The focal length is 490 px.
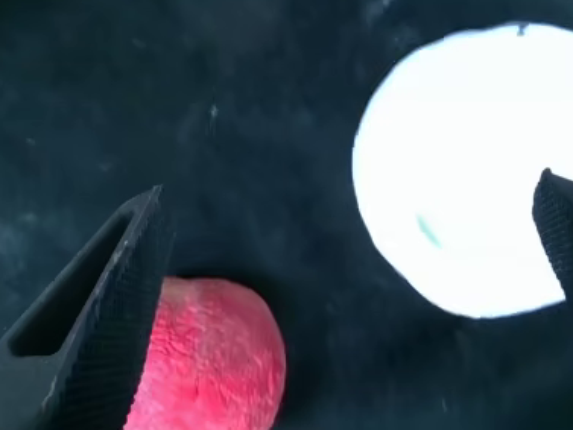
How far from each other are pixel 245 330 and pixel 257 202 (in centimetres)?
5.7

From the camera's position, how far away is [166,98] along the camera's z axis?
0.189m

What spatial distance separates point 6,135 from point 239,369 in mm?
128

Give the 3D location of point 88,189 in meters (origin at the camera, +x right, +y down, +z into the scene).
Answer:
(-0.076, -0.010, 0.195)

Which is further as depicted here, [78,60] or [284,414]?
[284,414]

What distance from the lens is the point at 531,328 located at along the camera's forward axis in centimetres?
20.3

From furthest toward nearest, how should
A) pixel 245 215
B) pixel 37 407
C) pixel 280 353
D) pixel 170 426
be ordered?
pixel 245 215 > pixel 280 353 > pixel 170 426 > pixel 37 407

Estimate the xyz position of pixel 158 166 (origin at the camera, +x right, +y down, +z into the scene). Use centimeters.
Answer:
(-4.9, -1.9, 19.4)

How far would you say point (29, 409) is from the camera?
0.218 ft

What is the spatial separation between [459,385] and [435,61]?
0.135m

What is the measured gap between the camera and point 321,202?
195 millimetres

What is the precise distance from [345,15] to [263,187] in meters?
0.073

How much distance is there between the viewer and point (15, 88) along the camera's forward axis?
0.622ft

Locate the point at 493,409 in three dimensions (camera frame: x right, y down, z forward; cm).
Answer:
(9.0, 8.5, 20.8)

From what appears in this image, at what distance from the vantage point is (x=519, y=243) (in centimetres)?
16.5

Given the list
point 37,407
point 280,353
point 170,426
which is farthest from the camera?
point 280,353

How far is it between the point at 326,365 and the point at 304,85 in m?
0.115

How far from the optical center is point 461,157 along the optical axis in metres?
0.162

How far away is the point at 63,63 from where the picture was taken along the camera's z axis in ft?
0.616

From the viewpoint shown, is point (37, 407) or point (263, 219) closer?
point (37, 407)

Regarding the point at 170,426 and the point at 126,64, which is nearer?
the point at 170,426

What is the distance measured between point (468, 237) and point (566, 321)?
77 millimetres

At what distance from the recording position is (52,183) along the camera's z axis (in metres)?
0.195
